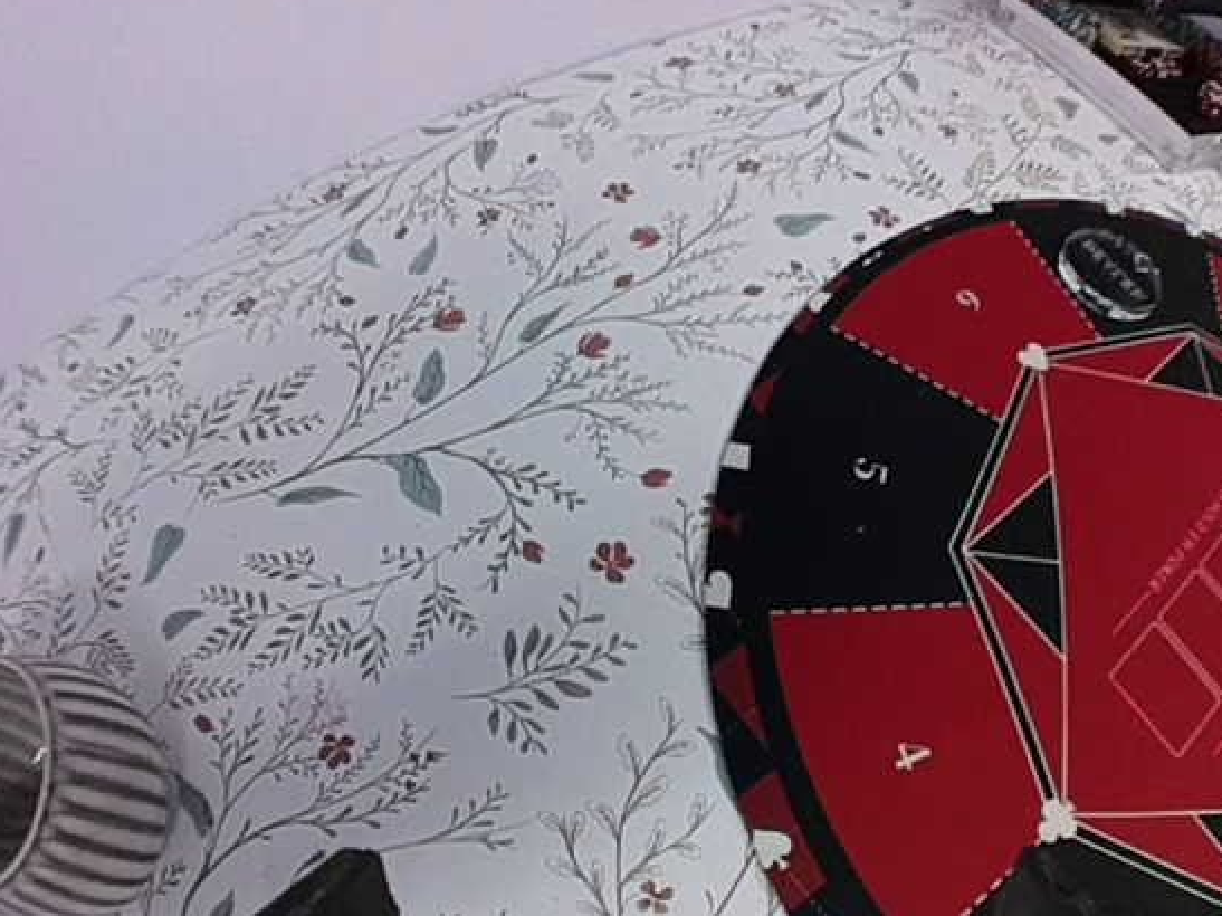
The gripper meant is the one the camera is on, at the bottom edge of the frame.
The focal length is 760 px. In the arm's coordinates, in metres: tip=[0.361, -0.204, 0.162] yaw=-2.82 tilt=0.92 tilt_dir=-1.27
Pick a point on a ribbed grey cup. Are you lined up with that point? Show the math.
Ribbed grey cup: at (79, 783)
Spot straight below the gripper: (690, 889)
Gap right in the picture ≈ -0.197 m
Gap up in the picture ≈ 0.010 m
Picture right, in the arm's axes = (cos(yaw), sin(yaw)) = (cos(-2.82), sin(-2.82)) = (-0.949, -0.316)
Picture up, in the arm's axes = (-sin(yaw), cos(yaw)) = (0.316, -0.949)
Move = gap right × picture right + gap up × picture up = -0.197 × (-0.949, -0.316) + 0.010 × (0.316, -0.949) = (0.190, 0.053) m
Target = tip + move = (0.361, -0.204) + (0.190, 0.053) = (0.551, -0.151) m
Length of the move = √(0.190² + 0.053²) = 0.197 m
Lined up (within 0.02 m)? 0.197 ≥ 0.02, so no
